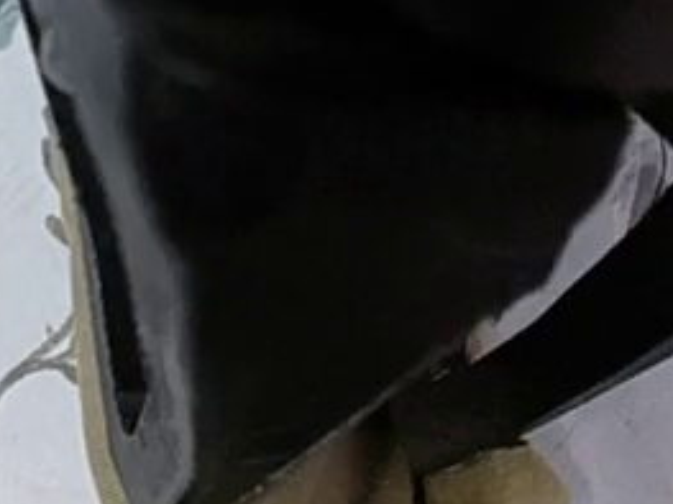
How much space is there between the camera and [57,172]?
0.405 feet

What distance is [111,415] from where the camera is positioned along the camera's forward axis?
0.320 feet

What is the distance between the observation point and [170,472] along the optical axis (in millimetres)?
71

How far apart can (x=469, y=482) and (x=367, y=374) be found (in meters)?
0.064

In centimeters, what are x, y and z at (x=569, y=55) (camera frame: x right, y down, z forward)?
(0.9, -0.7, 3.2)

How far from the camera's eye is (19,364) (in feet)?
0.396

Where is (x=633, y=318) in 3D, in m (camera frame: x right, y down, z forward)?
(0.030, 0.007, 0.085)

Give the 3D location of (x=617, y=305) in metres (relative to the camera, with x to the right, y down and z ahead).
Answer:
(0.029, 0.006, 0.086)

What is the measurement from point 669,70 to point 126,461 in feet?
0.244

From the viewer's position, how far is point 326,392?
0.052 metres

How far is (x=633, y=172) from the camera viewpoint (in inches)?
5.25

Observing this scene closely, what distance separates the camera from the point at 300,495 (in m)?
0.092

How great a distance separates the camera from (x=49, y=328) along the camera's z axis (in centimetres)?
12.1

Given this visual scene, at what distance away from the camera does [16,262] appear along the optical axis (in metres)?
0.122
